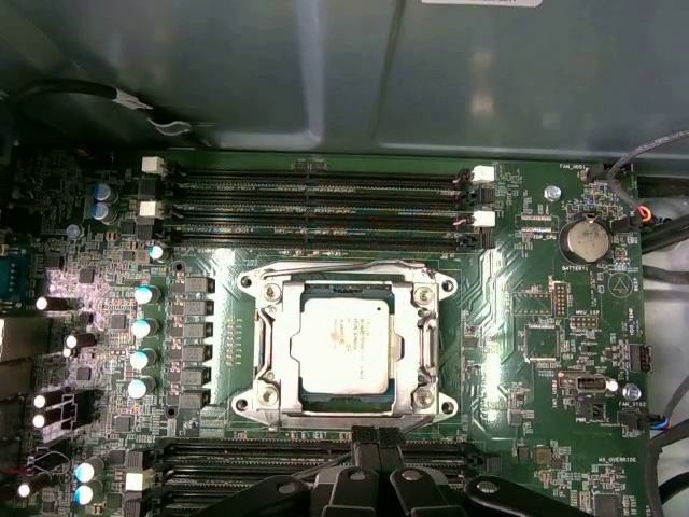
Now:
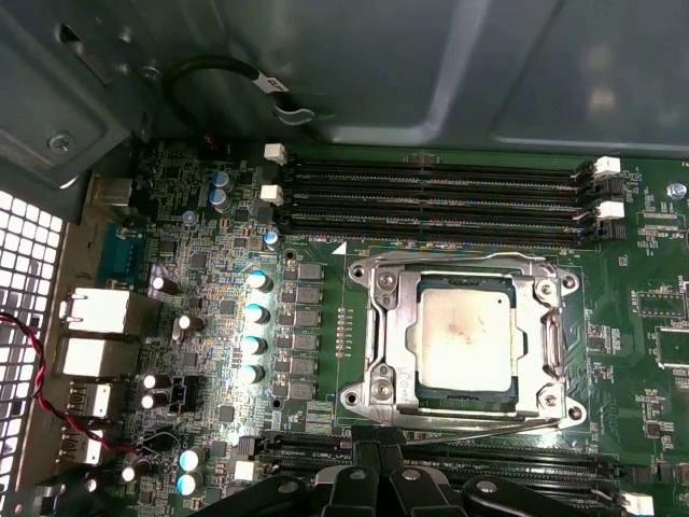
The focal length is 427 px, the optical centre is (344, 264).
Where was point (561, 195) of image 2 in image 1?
[442, 201]
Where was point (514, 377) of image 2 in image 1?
[391, 379]
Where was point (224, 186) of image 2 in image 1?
[106, 200]
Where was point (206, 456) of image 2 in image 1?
[105, 464]
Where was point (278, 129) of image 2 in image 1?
[161, 137]
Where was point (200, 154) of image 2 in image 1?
[82, 163]
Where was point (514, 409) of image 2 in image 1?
[391, 408]
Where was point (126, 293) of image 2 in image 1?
[2, 319]
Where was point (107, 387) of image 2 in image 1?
out of view
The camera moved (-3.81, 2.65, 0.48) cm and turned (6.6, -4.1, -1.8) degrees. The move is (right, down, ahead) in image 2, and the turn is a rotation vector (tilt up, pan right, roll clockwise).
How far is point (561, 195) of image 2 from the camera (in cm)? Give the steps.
In image 1: (442, 201)
Lens distortion: small
With the camera's turn undone = (442, 201) rotated by (-6.6, 4.1, 1.8) degrees = (475, 254)
Shift in x = 475 - 561 = -86 px
Pixels from centre = 475 - 344 = 131 px
Depth = (focal length * move right - pixels from centre * move ahead) / shift = (427 * (-3.81) - 131 * 0.48) / (-86) = (-1626.87 - 62.88) / (-86) = -1689.75 / (-86) = 19.6 cm
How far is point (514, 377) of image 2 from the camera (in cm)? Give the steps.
In image 1: (391, 379)
Lens distortion: small
With the camera's turn undone = (391, 379) rotated by (-6.6, 4.1, 1.8) degrees = (420, 437)
Shift in x = 420 - 514 = -94 px
Pixels from centre = 420 - 344 = 76 px
Depth = (focal length * move right - pixels from centre * move ahead) / shift = (427 * (-3.81) - 76 * 0.48) / (-94) = (-1626.87 - 36.48) / (-94) = -1663.35 / (-94) = 17.7 cm
